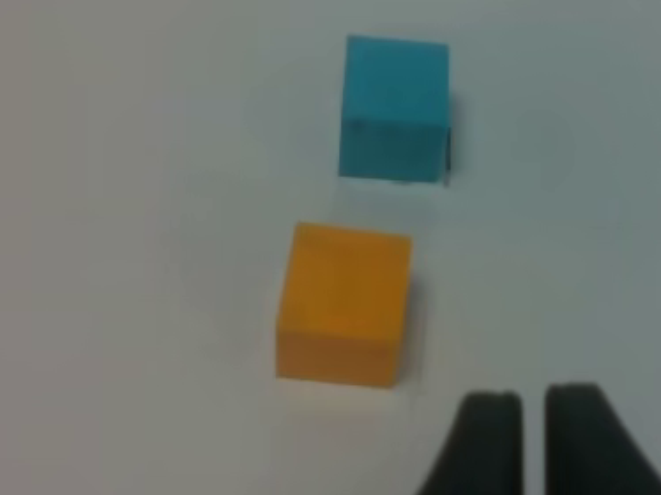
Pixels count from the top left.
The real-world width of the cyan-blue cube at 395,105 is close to 4.1 centimetres.
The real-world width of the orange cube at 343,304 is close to 4.1 centimetres.
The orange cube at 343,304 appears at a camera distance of 34.9 centimetres.
